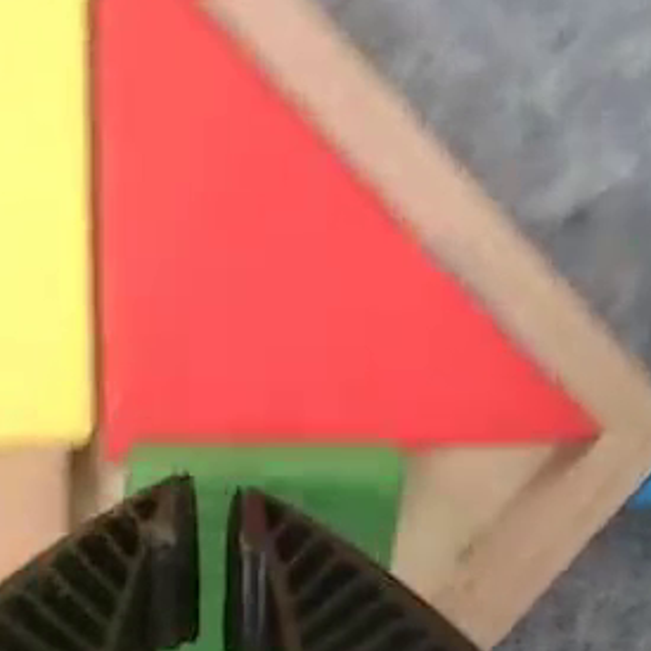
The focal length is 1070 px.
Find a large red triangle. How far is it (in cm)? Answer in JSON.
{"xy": [273, 308], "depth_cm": 14.4}
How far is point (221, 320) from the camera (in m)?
0.142
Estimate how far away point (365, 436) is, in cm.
14.8
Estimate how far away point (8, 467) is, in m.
0.139
